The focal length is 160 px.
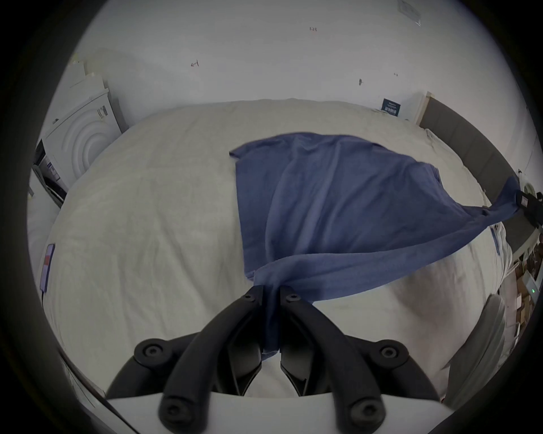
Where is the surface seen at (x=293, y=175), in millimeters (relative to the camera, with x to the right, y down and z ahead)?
(37, -73, 270)

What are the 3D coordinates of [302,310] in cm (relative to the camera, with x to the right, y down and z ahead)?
(1.6, 4.9, 7.5)

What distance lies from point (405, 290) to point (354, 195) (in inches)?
7.00

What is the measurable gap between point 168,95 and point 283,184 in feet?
3.432

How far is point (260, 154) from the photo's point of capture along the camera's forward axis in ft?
1.031

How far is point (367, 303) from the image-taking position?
166mm

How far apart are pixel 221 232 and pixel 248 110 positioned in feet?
1.900

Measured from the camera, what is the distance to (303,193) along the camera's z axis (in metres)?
0.252

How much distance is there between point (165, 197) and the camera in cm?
26.1

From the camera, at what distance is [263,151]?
32.0cm

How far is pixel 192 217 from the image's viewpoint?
23.7 centimetres

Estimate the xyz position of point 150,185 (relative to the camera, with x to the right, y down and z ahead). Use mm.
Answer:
(-263, -69, 278)

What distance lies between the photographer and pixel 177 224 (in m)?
0.229

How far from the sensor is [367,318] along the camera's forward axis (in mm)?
155

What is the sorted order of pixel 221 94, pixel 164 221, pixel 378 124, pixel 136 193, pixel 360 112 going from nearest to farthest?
pixel 164 221, pixel 136 193, pixel 378 124, pixel 360 112, pixel 221 94

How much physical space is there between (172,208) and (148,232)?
0.197ft

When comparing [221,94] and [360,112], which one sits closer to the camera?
[360,112]

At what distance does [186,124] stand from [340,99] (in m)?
0.900

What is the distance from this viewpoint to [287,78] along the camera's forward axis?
682 mm

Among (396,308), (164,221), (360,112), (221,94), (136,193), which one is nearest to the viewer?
(396,308)

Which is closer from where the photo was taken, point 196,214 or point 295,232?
point 295,232

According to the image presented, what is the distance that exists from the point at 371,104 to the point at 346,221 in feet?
3.631

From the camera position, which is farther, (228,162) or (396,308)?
(228,162)
